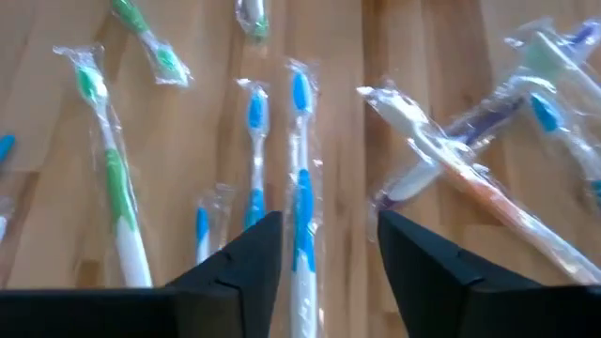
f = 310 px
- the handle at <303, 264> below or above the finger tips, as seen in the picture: below
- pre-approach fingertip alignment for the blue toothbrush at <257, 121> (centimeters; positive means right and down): -4.2, -1.6
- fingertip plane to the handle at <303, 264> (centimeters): 4.7
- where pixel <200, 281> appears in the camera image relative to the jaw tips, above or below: below
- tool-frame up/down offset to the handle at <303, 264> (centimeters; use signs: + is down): +5.6
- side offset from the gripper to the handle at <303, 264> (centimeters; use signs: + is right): -1.2
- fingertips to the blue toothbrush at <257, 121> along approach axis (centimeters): 9.4
